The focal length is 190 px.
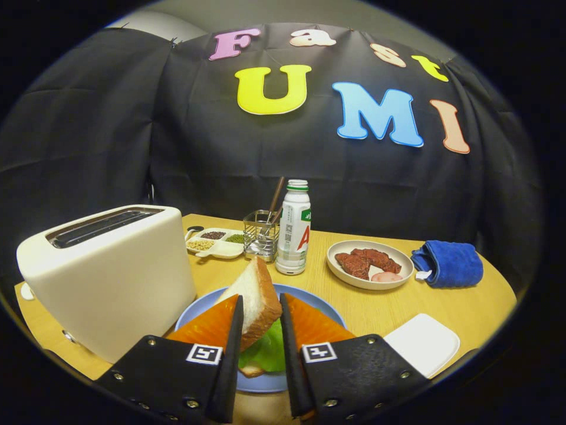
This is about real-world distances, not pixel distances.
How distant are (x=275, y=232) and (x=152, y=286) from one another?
294 mm

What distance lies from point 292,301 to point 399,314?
25.3 cm

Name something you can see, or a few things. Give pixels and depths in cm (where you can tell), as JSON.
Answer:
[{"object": "blue plate", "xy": [321, 303], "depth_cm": 24.7}, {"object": "greens", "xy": [266, 351], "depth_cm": 15.2}, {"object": "bread slice", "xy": [257, 301]}]

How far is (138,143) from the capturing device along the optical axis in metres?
0.657

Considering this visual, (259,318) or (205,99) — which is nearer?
(259,318)

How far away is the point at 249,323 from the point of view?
0.108 metres

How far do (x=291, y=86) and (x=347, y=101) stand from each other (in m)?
0.223

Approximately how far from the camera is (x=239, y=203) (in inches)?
28.67

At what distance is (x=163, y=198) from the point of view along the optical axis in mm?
790

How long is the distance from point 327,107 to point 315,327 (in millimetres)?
744

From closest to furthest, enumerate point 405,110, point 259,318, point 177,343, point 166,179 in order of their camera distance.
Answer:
point 177,343, point 259,318, point 405,110, point 166,179

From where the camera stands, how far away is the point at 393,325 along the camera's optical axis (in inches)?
8.35

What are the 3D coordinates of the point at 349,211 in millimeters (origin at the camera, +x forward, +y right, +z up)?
(677, 243, 8)

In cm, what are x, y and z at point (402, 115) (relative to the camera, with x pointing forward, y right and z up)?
(54.7, 47.8, 43.3)

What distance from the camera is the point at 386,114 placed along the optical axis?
56.4 cm

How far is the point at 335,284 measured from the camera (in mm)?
341

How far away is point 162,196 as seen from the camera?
0.789 metres

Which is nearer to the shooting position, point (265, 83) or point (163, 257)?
point (163, 257)
